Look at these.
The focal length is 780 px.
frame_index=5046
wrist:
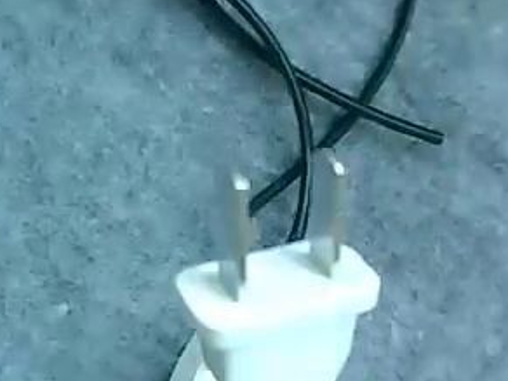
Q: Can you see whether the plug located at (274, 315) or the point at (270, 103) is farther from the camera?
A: the point at (270, 103)
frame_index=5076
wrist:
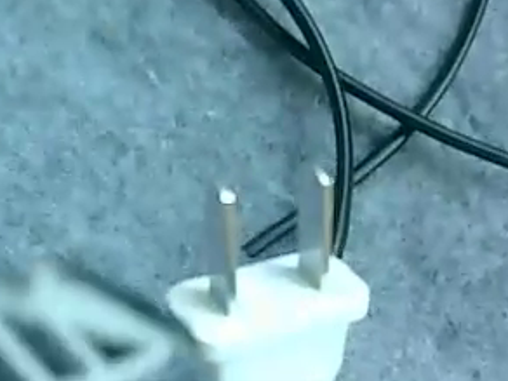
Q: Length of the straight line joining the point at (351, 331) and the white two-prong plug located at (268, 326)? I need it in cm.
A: approximately 6.6 cm
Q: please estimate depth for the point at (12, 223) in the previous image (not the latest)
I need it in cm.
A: approximately 22.9 cm
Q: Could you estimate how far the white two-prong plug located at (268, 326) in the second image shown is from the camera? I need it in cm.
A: approximately 10.1 cm
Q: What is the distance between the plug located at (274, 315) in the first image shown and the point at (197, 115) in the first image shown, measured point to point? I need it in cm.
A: approximately 13.1 cm
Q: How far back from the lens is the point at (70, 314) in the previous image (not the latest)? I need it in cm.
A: approximately 22.9 cm
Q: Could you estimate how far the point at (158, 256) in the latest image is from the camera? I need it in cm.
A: approximately 16.4 cm
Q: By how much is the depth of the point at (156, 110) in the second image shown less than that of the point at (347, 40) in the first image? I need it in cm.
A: 5.7 cm
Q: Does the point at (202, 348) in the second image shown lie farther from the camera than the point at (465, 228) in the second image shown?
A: no
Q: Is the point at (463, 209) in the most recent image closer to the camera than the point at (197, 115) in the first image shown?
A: yes
